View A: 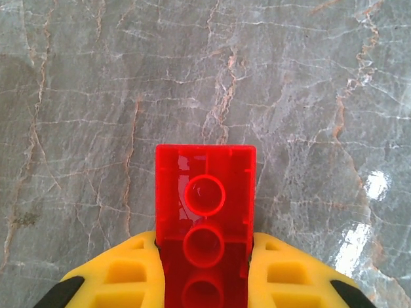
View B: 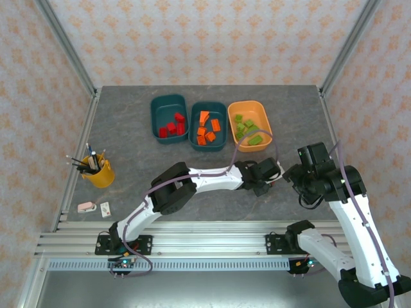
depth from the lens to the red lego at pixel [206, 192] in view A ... 7.8cm
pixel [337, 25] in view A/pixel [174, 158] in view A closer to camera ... pixel [174, 158] in view A
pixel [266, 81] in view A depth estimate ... 10.8cm
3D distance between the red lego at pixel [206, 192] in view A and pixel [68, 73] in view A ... 9.0cm
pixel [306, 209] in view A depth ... 10.0cm
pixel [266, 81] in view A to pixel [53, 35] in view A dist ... 10.3cm
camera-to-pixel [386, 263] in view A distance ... 9.5cm
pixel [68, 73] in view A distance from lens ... 11.8cm
